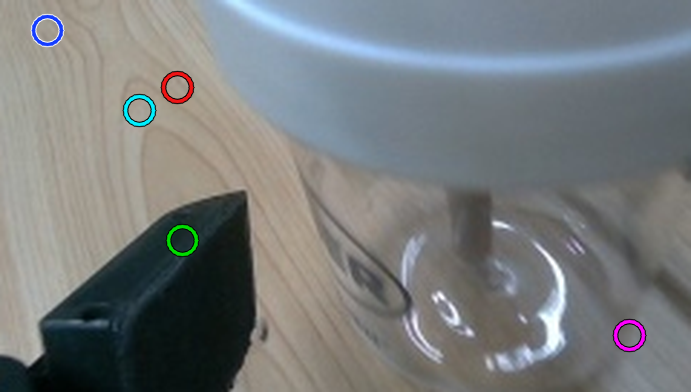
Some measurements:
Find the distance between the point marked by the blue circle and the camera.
About 10.0in.
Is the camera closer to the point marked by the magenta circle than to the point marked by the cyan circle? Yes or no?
Yes.
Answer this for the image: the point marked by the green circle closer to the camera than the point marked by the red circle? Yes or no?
Yes.
